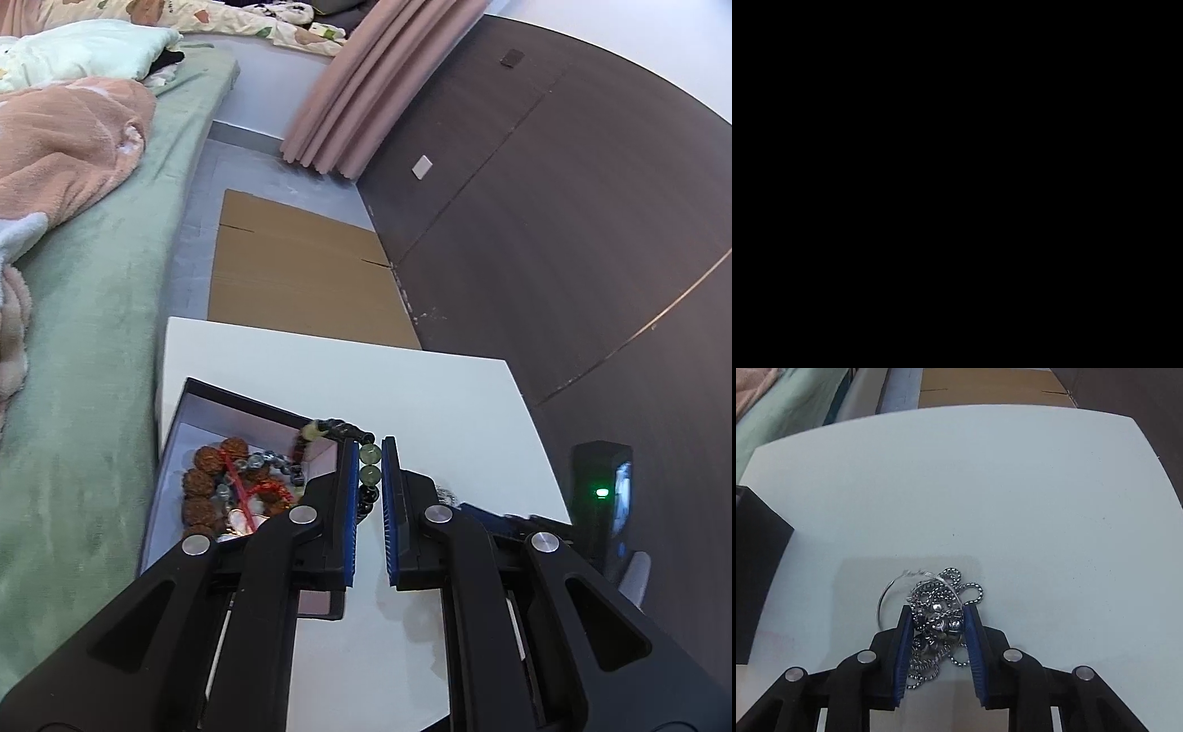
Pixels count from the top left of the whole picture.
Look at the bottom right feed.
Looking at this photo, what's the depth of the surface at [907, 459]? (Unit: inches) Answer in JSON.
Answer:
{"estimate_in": 6.9}
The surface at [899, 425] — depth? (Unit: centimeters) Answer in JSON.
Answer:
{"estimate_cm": 19.1}
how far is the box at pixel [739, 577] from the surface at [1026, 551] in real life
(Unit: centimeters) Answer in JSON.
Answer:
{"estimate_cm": 18.4}
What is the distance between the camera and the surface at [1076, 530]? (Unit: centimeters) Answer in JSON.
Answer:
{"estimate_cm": 15.0}
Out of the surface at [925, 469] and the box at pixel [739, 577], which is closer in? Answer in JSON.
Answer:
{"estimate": "box at pixel [739, 577]"}
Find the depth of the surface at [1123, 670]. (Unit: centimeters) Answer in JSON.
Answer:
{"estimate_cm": 11.4}
